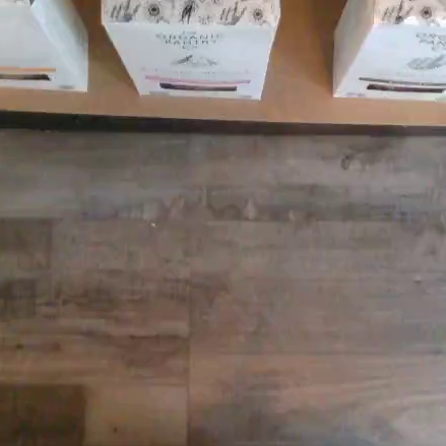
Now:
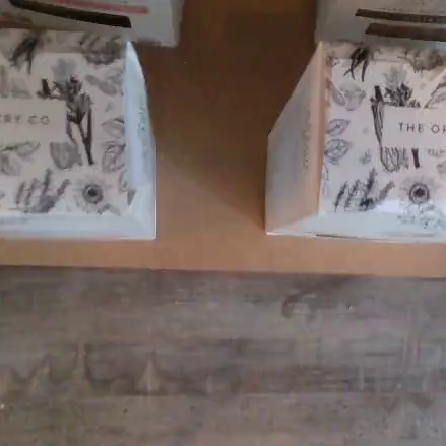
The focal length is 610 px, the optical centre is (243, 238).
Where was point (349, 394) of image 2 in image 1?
[389, 223]
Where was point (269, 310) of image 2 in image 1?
[332, 164]
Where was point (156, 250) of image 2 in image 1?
[259, 108]
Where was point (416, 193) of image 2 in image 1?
[424, 12]
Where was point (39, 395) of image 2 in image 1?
[177, 218]
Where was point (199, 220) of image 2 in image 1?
[288, 89]
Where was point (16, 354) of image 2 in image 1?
[162, 191]
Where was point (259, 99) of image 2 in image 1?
[328, 8]
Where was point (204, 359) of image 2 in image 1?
[287, 197]
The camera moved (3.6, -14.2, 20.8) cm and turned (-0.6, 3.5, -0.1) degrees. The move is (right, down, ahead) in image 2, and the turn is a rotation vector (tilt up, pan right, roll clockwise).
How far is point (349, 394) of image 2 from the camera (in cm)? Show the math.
In image 1: (389, 223)
Lens distortion: small
Without the rotation = (389, 223) rotated by (0.6, -3.5, 0.1) degrees = (350, 217)
Shift in y = 217 - 394 = -177 px
Pixels from centre = 217 - 238 = -21 px
Depth = (focal length · move down - pixels from centre · move ahead) / shift = (610 · (-14.2) - (-21) · 20.8) / (-177) = (-8662 - (-436.8)) / (-177) = -8225.2 / (-177) = 46.5 cm
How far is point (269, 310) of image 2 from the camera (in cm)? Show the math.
In image 1: (332, 164)
Lens distortion: small
Without the rotation = (332, 164) rotated by (0.6, -3.5, 0.1) degrees = (294, 158)
Shift in y = 158 - 310 = -152 px
Pixels from centre = 158 - 238 = -80 px
Depth = (focal length · move down - pixels from centre · move ahead) / shift = (610 · (-14.2) - (-80) · 20.8) / (-152) = (-8662 - (-1664)) / (-152) = -6998 / (-152) = 46.0 cm
